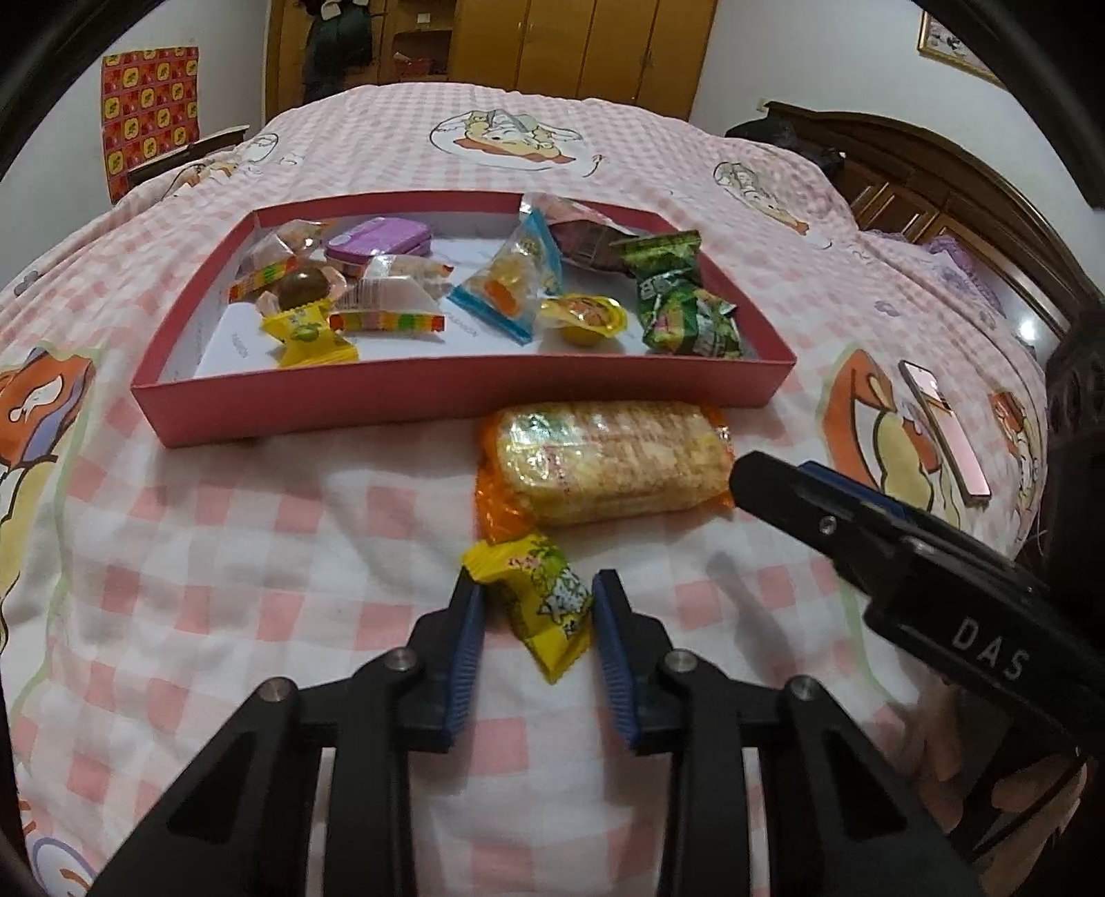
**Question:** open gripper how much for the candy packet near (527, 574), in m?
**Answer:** about 0.022 m

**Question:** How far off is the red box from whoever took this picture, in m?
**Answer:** about 0.106 m

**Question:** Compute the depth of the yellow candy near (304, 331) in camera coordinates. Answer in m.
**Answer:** about 0.138 m

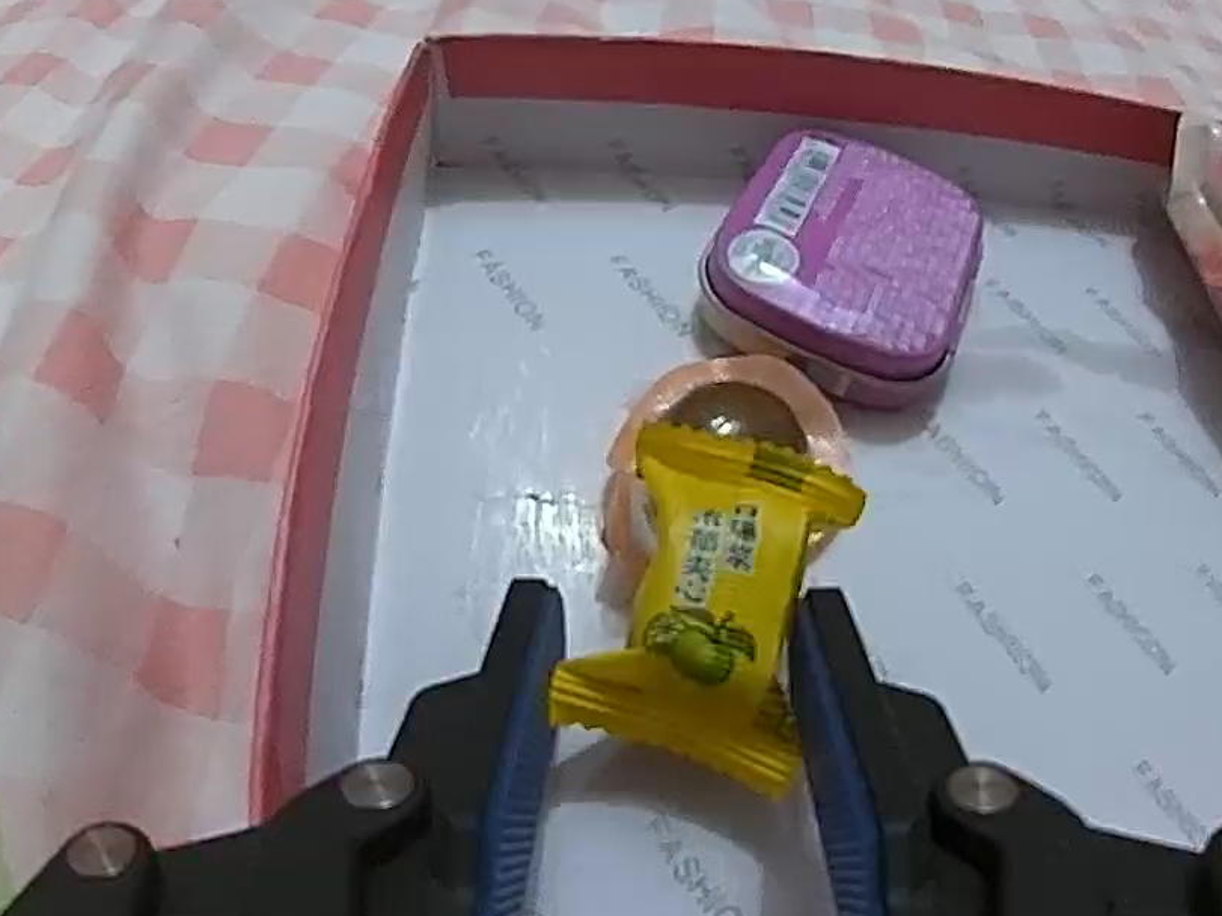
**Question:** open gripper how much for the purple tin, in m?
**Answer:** about 0.047 m

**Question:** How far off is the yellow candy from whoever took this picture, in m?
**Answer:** about 0.106 m

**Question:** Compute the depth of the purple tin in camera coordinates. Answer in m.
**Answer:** about 0.161 m

